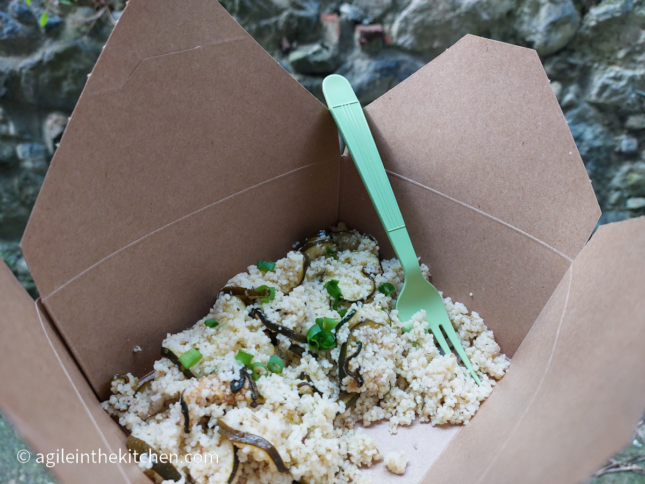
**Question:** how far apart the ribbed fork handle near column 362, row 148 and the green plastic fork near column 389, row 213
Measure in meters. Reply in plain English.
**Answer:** The distance from the ribbed fork handle near column 362, row 148 to the green plastic fork near column 389, row 213 is 0.031 meters.

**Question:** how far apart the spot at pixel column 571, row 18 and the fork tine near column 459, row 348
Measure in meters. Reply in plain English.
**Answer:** The distance from the spot at pixel column 571, row 18 to the fork tine near column 459, row 348 is 0.215 meters.

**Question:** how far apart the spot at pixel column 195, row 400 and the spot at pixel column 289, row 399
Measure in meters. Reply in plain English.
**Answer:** The distance from the spot at pixel column 195, row 400 to the spot at pixel column 289, row 399 is 0.032 meters.

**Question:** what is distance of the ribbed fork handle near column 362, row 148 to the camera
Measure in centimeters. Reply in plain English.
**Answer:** In this image, the depth of the ribbed fork handle near column 362, row 148 is roughly 26.5 centimeters.

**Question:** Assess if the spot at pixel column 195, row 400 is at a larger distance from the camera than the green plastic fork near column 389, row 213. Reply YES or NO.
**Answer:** NO

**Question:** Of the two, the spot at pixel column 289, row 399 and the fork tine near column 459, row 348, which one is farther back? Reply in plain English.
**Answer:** Checking the spot at pixel column 289, row 399 against the fork tine near column 459, row 348, the farther from the camera turns out to be the fork tine near column 459, row 348.

